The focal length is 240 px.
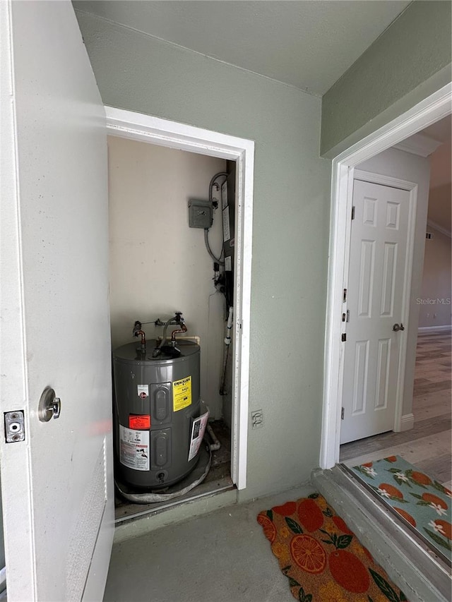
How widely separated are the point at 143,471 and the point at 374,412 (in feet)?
6.21

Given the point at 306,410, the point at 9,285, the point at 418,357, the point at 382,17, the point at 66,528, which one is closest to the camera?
the point at 9,285

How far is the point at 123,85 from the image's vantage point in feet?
3.65

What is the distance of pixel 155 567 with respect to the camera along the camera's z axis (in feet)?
3.79

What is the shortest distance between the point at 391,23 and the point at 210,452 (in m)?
2.55

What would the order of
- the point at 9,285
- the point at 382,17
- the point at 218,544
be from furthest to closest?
the point at 218,544 > the point at 382,17 > the point at 9,285

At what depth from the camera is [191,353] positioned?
1.47 m

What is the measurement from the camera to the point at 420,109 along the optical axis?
1.03 m

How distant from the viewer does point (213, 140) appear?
127 centimetres

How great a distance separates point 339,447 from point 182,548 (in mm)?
1193

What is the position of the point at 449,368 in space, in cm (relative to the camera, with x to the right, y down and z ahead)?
(335, 102, 363)

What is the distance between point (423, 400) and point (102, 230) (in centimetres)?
351

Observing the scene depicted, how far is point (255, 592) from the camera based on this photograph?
1.06 meters

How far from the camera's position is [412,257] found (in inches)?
81.0

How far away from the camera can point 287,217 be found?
146 centimetres

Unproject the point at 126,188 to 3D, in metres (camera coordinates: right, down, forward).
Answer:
(-0.74, -0.83, 1.80)

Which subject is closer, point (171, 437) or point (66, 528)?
point (66, 528)

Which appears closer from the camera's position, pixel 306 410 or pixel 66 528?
pixel 66 528

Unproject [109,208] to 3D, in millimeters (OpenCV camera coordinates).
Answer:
(-837, -667, 1747)

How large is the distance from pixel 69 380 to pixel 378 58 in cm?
182

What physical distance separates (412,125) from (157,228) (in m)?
1.61

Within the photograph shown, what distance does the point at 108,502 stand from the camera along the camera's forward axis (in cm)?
110
